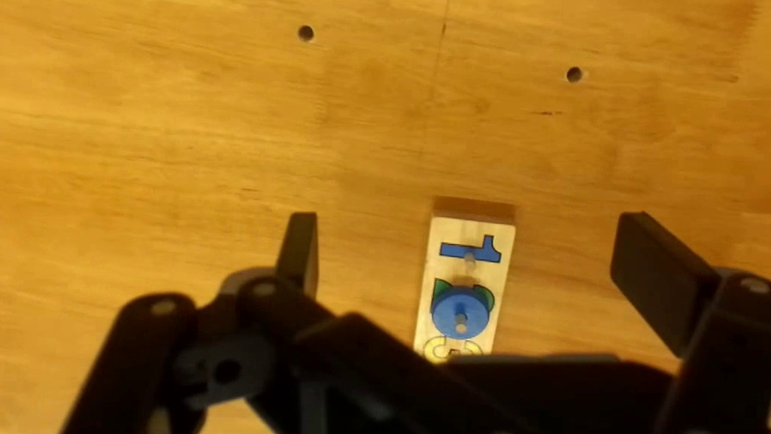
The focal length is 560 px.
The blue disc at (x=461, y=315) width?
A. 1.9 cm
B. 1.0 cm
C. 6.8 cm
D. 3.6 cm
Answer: D. 3.6 cm
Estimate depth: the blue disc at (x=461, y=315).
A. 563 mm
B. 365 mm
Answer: B. 365 mm
